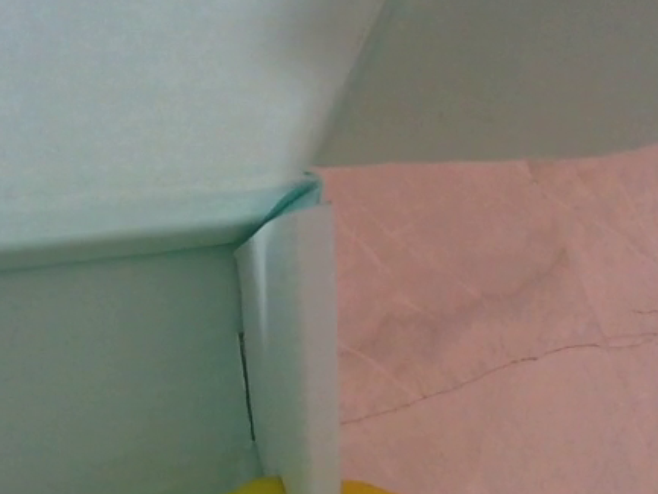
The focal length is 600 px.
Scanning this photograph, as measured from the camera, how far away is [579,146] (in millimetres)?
149

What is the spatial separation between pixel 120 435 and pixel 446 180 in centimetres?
8.3

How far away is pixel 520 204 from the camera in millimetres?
139

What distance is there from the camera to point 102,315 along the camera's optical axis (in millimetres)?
99

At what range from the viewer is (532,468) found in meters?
0.134

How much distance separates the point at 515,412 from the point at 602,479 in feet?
0.104

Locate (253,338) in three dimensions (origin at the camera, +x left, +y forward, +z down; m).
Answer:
(0.014, 0.105, 0.016)

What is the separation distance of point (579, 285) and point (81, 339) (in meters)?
0.112

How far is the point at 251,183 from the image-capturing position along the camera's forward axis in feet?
0.375

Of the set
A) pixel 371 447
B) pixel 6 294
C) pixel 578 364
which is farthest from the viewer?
pixel 578 364

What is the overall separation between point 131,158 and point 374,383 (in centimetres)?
6.3

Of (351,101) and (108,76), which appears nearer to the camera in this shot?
(108,76)

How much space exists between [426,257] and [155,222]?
56mm

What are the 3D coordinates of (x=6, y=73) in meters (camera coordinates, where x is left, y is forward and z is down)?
(0.053, 0.099, -0.029)

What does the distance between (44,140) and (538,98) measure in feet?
0.363

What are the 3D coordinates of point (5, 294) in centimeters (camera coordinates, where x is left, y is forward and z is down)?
(5.2, 9.4, 0.8)

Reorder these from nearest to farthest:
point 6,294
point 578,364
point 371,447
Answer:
point 6,294 → point 371,447 → point 578,364

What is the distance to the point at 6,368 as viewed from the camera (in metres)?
0.092

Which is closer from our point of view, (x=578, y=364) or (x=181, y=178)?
(x=181, y=178)

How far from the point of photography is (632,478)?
0.146 m

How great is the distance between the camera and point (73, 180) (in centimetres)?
10.0

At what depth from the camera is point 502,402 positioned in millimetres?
132

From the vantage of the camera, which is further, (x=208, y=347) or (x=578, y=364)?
(x=578, y=364)
